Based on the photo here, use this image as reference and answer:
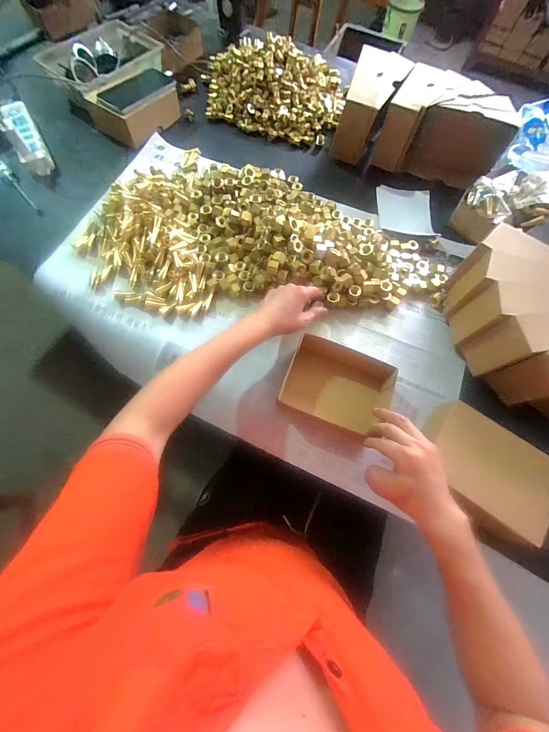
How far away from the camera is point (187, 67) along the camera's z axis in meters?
0.688

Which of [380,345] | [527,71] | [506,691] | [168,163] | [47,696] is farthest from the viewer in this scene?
[527,71]

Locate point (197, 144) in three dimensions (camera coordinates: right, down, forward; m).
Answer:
(-0.185, -0.529, 0.652)

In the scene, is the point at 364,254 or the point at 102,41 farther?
the point at 102,41

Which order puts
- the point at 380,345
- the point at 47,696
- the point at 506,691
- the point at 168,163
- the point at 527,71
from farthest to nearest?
1. the point at 527,71
2. the point at 168,163
3. the point at 380,345
4. the point at 506,691
5. the point at 47,696

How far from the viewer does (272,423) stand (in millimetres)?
437

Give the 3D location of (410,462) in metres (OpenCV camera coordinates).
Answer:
(0.155, 0.109, 0.310)

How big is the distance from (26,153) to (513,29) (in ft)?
8.886

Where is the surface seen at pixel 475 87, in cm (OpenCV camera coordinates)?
(39.6, -54.8, 53.8)

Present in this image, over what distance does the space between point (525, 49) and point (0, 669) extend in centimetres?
306.8

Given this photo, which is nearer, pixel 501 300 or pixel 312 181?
pixel 501 300

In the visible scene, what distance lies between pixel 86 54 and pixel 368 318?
913mm

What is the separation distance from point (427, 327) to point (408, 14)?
7.519 feet

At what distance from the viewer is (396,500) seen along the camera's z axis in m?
0.322

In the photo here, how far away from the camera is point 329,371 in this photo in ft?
1.429

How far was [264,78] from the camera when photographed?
2.101 feet

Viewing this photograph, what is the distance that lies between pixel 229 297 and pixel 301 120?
1.656 feet

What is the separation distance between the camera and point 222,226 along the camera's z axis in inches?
20.27

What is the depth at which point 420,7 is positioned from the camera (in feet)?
5.126

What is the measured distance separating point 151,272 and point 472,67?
271.2cm

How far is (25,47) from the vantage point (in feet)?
2.382

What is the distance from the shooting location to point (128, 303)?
0.489 metres

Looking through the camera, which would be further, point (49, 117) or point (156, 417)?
point (49, 117)
